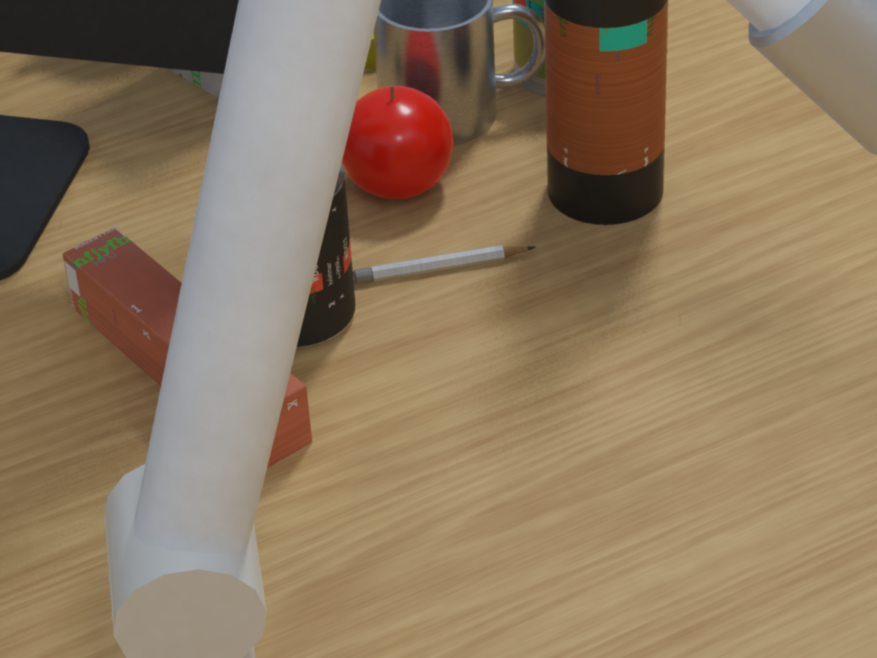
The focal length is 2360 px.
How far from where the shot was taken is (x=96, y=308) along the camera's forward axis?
1440 millimetres

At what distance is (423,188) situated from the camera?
60.07 inches

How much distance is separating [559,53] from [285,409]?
0.951 ft

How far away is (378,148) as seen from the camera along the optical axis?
1.500 metres

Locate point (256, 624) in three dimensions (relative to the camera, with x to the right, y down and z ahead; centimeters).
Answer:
(-8.3, 13.4, 106.7)

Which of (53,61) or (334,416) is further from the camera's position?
(53,61)

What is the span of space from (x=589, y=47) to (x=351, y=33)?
556 millimetres

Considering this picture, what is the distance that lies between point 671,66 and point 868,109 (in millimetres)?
667

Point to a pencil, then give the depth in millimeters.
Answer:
[436, 263], 1481 millimeters

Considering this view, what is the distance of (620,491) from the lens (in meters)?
1.329

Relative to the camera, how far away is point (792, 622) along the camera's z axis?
4.097 ft

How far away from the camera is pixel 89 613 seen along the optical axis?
1.276 metres

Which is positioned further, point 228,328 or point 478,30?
point 478,30

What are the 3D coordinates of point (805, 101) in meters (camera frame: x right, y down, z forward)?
(0.251, -0.155, 1.610)

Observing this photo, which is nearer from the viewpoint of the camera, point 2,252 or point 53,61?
point 2,252

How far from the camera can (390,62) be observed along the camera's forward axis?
5.109 feet

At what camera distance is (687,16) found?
1698 millimetres

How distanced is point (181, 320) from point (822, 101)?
0.940 ft
